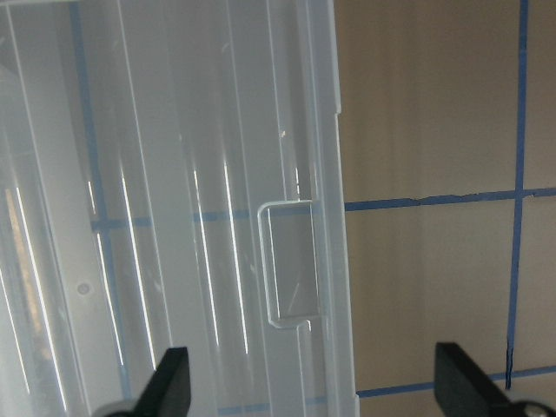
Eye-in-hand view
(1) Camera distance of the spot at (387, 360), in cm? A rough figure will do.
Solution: About 50 cm
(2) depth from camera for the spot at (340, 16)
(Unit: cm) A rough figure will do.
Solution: About 42 cm
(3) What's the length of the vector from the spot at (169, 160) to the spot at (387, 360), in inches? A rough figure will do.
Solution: About 14 in
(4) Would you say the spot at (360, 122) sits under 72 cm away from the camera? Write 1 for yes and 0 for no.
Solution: 1
